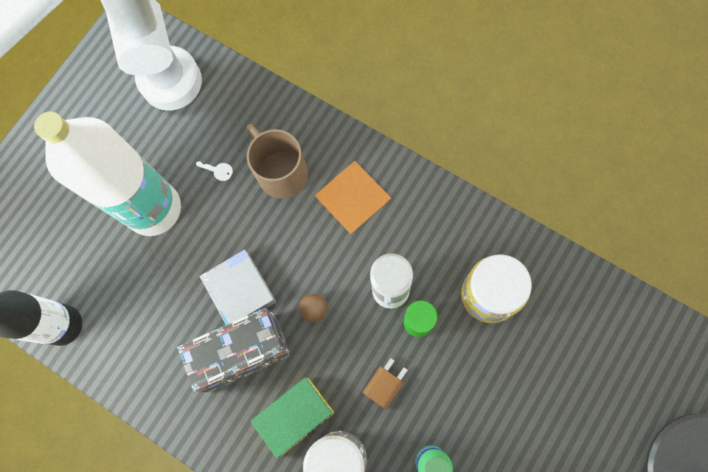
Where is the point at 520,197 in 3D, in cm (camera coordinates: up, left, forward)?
(11.5, -49.4, 190.9)

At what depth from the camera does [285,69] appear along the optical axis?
2.048 meters

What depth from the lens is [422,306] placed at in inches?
33.64

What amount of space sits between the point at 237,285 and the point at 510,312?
380 mm

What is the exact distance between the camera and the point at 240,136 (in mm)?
1001

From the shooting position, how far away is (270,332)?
33.26 inches

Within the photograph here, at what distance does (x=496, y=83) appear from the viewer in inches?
78.76

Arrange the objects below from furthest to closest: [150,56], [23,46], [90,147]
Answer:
[23,46] > [150,56] > [90,147]

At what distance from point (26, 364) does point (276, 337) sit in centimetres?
134.6

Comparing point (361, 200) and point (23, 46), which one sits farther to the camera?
point (23, 46)

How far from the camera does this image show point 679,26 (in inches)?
79.37

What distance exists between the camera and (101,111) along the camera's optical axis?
3.357ft

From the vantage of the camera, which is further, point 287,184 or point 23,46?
point 23,46

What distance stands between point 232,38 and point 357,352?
4.842ft

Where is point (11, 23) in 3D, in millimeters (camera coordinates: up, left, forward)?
(249, 402, 754)

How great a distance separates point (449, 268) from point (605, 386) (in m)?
0.266

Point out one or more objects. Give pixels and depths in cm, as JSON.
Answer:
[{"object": "plug", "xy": [384, 386], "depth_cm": 88.3}, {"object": "ball", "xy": [313, 307], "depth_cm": 89.1}]

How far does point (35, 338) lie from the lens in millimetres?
849
